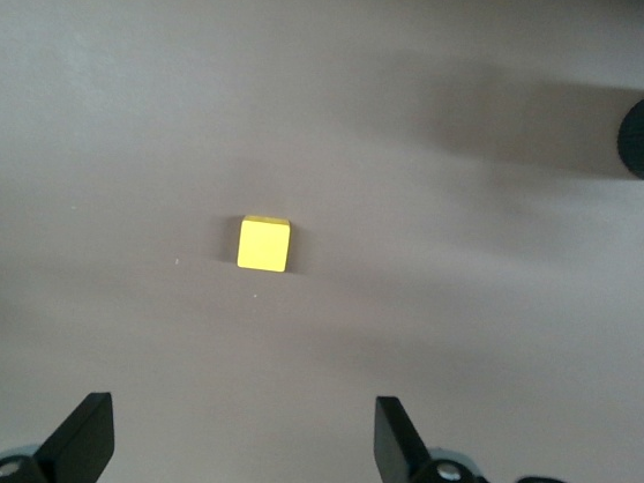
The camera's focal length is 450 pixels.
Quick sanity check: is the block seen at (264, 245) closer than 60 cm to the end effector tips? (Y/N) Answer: Y
